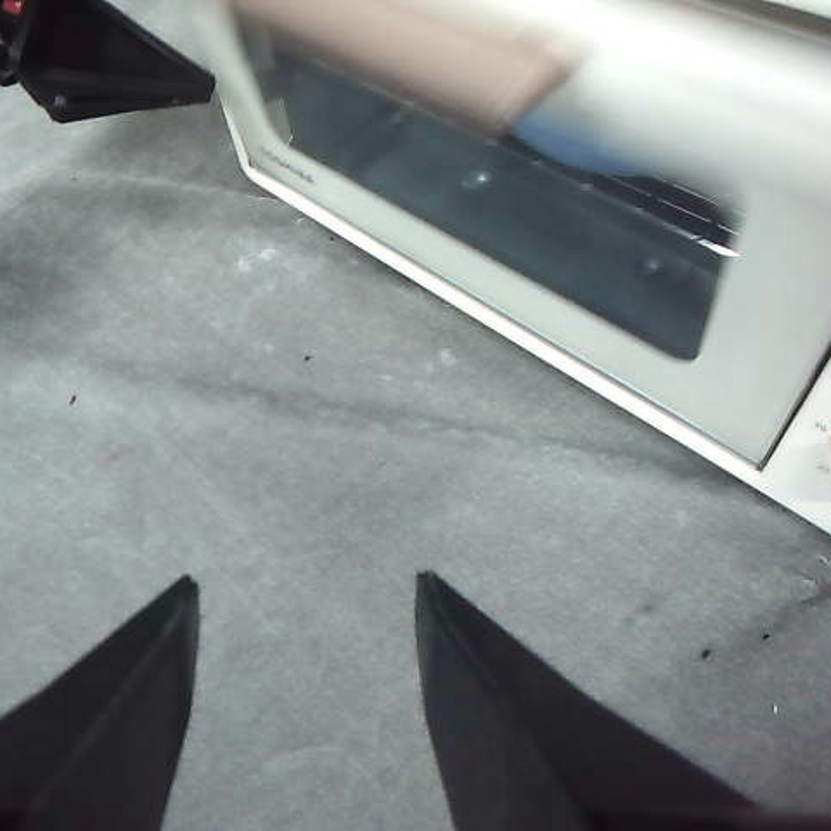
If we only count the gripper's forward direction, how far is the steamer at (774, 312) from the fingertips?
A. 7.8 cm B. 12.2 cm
B
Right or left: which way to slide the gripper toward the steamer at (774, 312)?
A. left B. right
B
